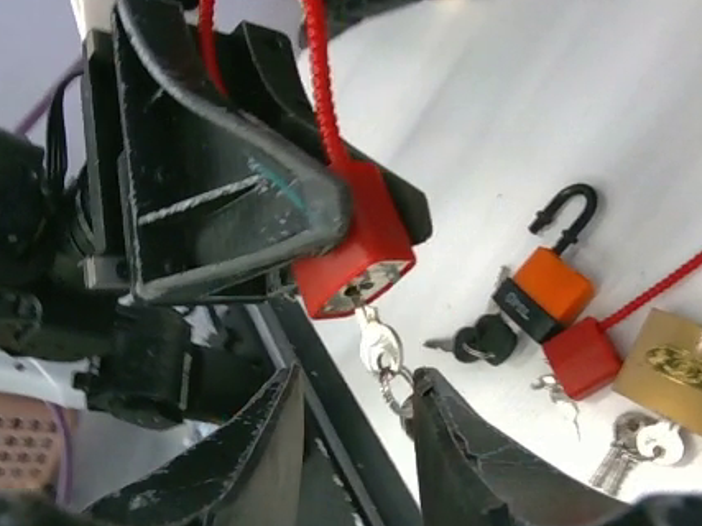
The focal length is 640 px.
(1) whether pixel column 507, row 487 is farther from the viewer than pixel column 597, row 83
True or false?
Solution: False.
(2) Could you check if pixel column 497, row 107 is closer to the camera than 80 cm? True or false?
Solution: True.
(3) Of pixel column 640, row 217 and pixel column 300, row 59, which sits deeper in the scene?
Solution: pixel column 300, row 59
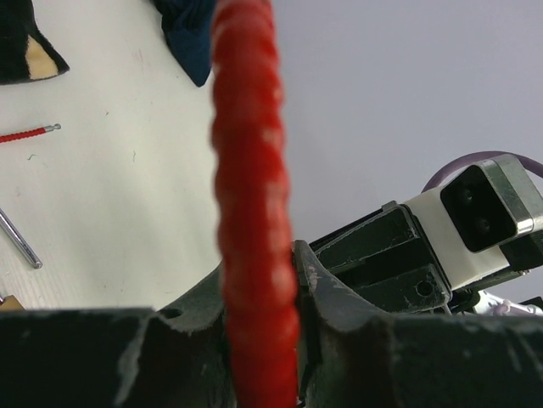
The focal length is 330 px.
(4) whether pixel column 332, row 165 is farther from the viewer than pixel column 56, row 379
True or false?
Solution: True.
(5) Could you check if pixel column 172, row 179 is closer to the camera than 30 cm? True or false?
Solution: False.
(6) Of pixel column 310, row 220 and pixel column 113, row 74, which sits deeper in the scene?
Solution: pixel column 310, row 220
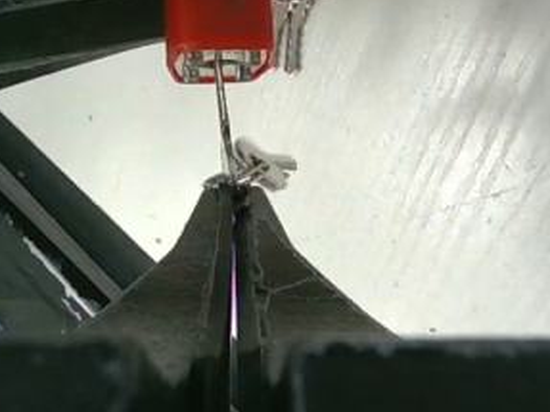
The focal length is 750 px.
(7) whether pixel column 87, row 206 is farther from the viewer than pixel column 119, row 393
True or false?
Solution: True.
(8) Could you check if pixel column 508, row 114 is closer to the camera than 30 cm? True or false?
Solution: True.
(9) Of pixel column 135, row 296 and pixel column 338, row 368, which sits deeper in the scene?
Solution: pixel column 135, row 296
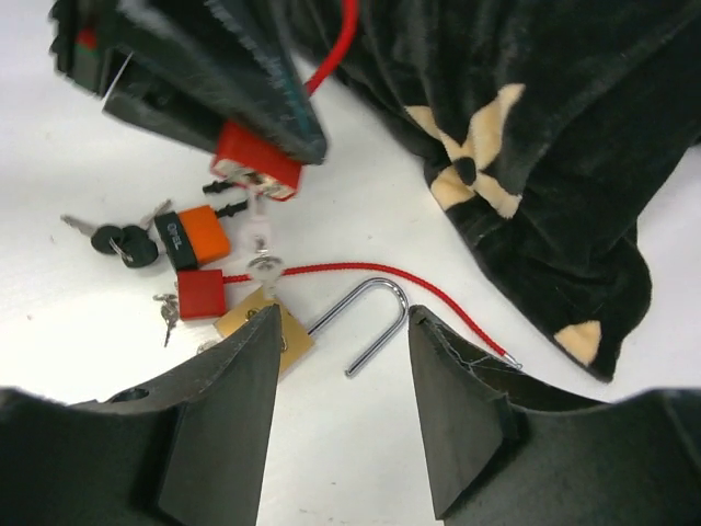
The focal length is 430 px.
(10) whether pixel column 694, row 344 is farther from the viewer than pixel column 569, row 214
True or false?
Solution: True.
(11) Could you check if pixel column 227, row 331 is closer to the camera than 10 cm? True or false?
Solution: False.
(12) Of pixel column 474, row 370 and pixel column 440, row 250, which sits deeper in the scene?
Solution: pixel column 440, row 250
